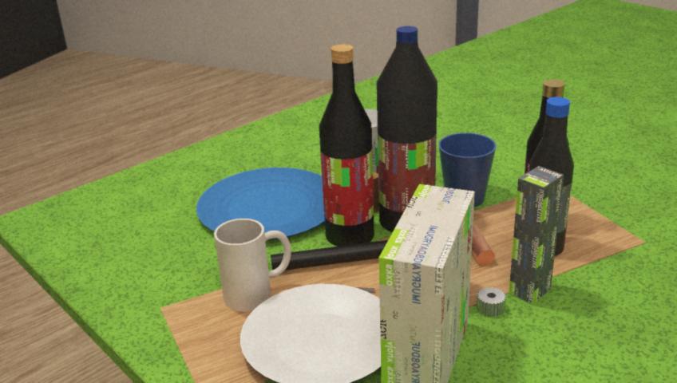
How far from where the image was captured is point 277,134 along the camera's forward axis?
1.516 meters

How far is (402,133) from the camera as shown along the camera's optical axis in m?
1.088

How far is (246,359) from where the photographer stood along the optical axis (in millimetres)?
938

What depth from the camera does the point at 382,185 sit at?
1.156 meters

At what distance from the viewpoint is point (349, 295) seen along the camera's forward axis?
3.329ft

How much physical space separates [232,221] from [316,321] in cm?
17.5

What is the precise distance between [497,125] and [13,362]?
147.5cm

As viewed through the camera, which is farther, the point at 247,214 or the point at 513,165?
the point at 513,165

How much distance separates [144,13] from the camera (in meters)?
4.154

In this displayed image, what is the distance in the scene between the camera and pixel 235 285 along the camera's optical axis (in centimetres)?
100.1

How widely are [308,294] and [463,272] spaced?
0.234 metres

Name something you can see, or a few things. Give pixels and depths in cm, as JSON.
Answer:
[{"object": "box", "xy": [535, 233], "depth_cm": 95.8}]

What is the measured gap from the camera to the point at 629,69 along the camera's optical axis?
1.742 meters

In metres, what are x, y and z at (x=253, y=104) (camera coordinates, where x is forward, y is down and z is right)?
(3.642, -0.419, -0.408)

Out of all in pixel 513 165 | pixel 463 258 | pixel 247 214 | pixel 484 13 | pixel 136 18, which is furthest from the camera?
pixel 136 18

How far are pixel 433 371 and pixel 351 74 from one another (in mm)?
426

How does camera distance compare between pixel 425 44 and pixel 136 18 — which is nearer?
pixel 425 44

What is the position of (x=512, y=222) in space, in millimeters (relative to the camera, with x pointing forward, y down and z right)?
(1189, 48, 272)
